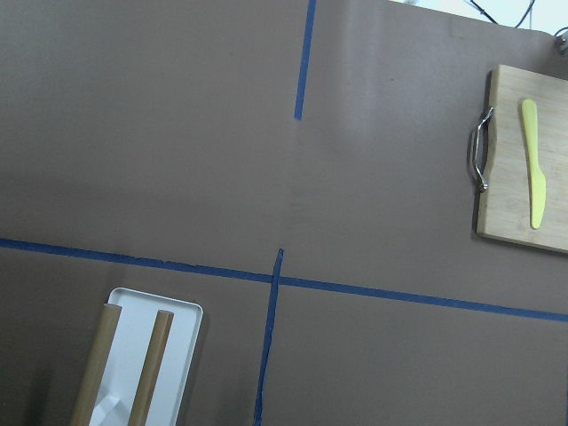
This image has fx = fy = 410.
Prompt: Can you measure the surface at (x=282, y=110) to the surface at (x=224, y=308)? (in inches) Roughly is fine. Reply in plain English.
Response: The surface at (x=282, y=110) and the surface at (x=224, y=308) are 10 inches apart.

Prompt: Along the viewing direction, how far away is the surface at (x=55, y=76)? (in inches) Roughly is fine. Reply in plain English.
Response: The estimated depth of the surface at (x=55, y=76) from the camera is 20 inches.

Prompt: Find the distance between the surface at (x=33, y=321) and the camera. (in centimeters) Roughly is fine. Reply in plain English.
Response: The surface at (x=33, y=321) sits 46 centimeters from the camera.

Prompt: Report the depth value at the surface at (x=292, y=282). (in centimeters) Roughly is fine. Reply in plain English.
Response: The camera is separated from the surface at (x=292, y=282) by 50 centimeters.

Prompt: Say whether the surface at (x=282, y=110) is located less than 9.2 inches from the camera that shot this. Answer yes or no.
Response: no

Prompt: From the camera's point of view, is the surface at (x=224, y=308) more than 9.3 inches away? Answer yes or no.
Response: yes

